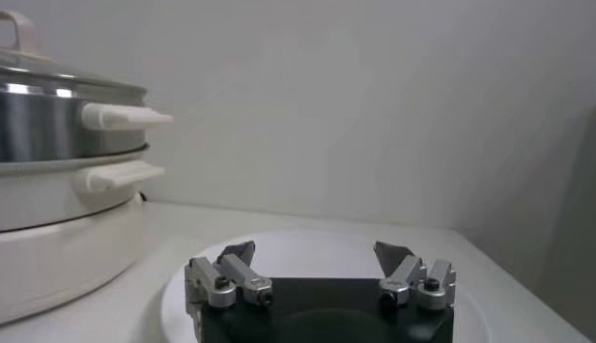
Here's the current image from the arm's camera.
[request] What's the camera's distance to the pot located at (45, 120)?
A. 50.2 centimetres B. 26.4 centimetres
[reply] B. 26.4 centimetres
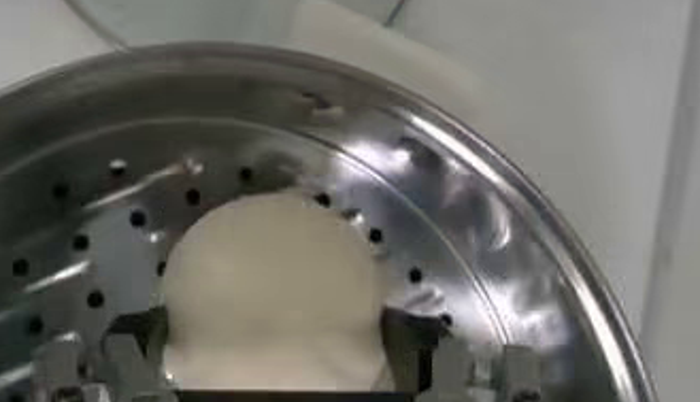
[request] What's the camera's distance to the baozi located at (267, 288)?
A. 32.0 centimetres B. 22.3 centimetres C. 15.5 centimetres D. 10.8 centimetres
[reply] B. 22.3 centimetres
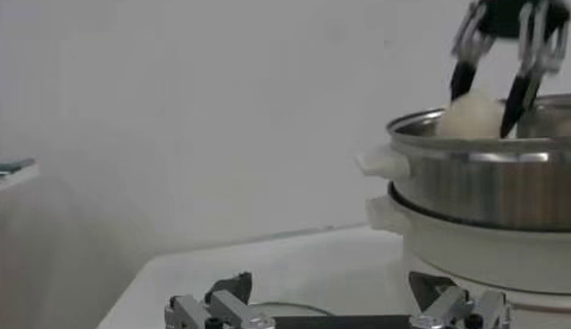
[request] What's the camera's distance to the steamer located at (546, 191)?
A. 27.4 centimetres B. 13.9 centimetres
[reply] A. 27.4 centimetres
